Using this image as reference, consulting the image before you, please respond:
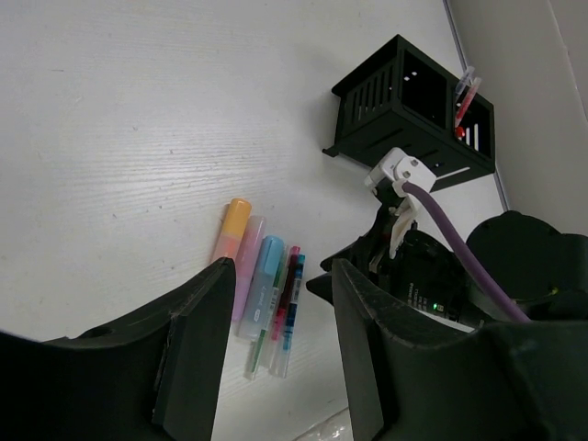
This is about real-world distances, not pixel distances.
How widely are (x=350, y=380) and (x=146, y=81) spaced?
1.241ft

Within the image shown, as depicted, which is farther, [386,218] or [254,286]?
[254,286]

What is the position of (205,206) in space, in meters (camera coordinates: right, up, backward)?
(-0.098, 0.021, -0.386)

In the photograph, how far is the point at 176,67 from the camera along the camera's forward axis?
39.6 centimetres

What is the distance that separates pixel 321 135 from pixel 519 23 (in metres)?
0.508

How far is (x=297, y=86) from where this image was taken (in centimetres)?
48.1

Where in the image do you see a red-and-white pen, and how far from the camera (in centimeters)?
[466, 103], 45.3 centimeters

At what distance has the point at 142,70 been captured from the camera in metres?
0.376

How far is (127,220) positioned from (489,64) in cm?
75.5

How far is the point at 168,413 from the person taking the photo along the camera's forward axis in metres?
0.074

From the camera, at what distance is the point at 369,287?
107mm

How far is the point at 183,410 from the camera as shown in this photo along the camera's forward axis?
8.3 cm

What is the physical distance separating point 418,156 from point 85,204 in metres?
0.376

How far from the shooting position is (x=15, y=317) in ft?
0.942

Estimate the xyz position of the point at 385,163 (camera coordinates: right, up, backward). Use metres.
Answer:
(0.068, 0.047, -0.276)

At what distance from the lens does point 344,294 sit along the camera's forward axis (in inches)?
4.38

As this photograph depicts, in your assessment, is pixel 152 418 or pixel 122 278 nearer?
pixel 152 418

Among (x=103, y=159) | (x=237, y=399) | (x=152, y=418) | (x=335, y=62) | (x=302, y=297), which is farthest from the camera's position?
(x=335, y=62)
